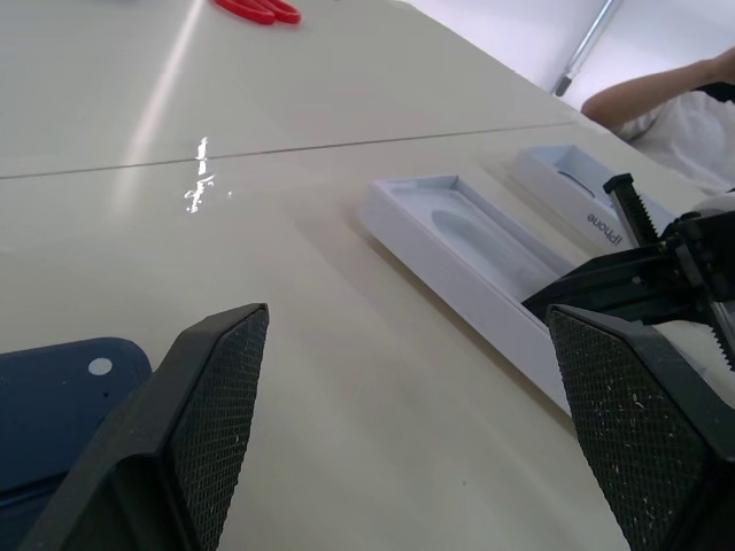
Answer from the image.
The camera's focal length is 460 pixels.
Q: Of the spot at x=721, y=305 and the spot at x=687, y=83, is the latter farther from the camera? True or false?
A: true
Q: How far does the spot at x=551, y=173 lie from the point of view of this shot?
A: approx. 13.6 inches
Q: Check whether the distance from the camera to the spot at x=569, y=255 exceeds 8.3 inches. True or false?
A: true
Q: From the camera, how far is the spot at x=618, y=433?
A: approx. 3.0 inches
